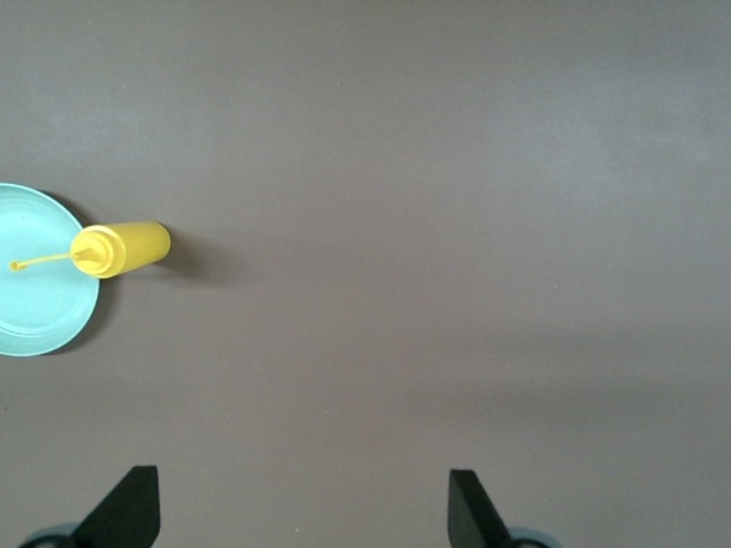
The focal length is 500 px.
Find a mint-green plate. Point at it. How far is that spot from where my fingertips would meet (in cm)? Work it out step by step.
Where the fingertips would meet: pixel (308, 479), depth ≈ 16.4 cm
Mint-green plate: pixel (23, 313), depth ≈ 58.5 cm
Ahead = object depth − fingertip depth = 58.5 − 16.4 = 42.1 cm
Right of the fingertips ≈ -36.7 cm
Down from the fingertips ≈ -4.4 cm
Distance = √(ahead² + right² + down²) = √(42.1² + (-36.7)² + (-4.4)²) = 56.0 cm
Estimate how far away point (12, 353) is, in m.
0.575
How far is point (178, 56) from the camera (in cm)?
53.6
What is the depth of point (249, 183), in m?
0.560
